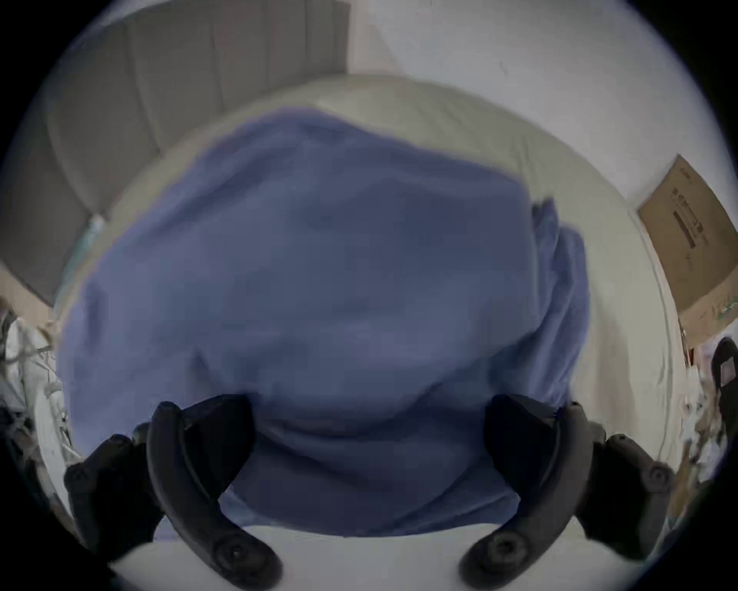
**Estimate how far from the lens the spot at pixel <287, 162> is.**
0.138 m.

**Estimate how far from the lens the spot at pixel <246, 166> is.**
0.131 m.

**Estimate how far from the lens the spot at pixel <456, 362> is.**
0.091 m.

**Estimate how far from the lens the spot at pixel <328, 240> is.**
0.113 m.

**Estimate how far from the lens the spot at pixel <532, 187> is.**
0.169 m.

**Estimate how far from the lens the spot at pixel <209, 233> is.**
0.108 m.

